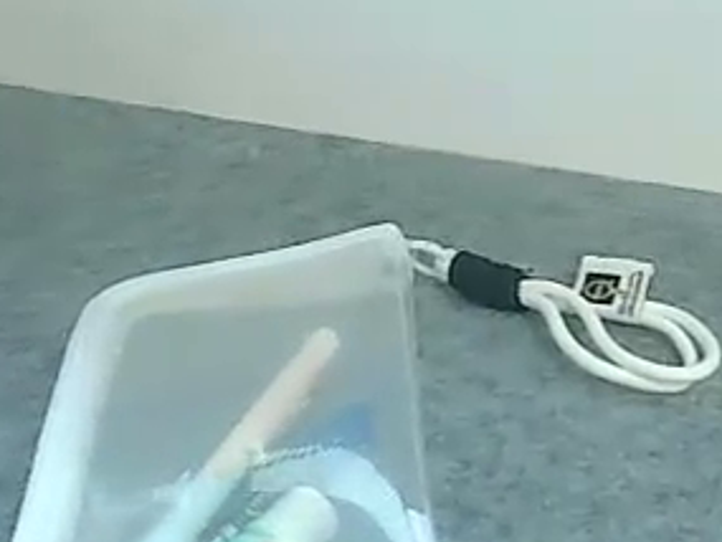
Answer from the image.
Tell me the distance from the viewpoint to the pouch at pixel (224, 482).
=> 0.385 m.
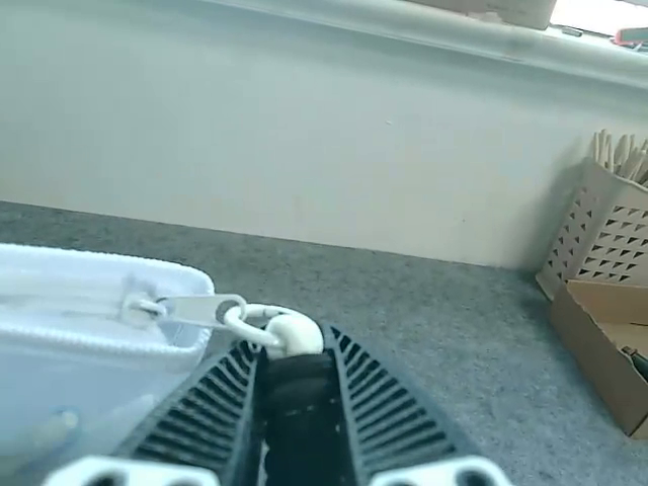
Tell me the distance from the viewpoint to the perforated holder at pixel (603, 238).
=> 0.476 m.
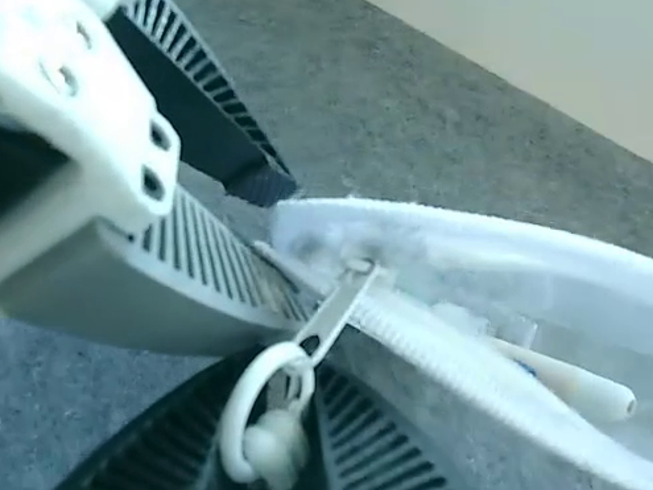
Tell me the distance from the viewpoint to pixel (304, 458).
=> 0.102 m.
